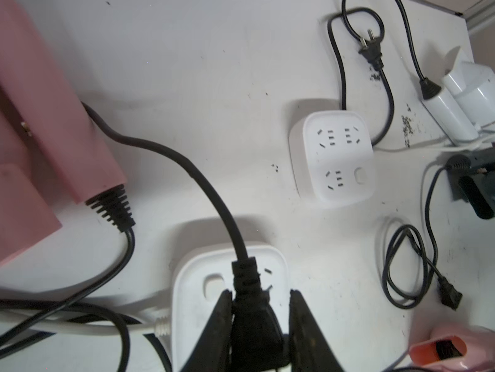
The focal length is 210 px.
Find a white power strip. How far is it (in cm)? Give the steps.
Location: (332, 154)
Edges: (324, 111), (341, 206)
Size in the image = √((341 - 324)² + (206 - 111)²) = 97 px
True size ≈ 9.6 cm
Distance from the camera = focal length × true size / size in the image = 210 × 9.6 / 97 = 20.8 cm
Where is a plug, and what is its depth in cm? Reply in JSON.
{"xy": [451, 296], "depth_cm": 30.4}
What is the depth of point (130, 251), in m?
0.161
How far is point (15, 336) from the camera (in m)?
0.135
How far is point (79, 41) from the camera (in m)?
0.166
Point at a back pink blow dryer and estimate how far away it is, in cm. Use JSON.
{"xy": [35, 74], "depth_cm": 12.3}
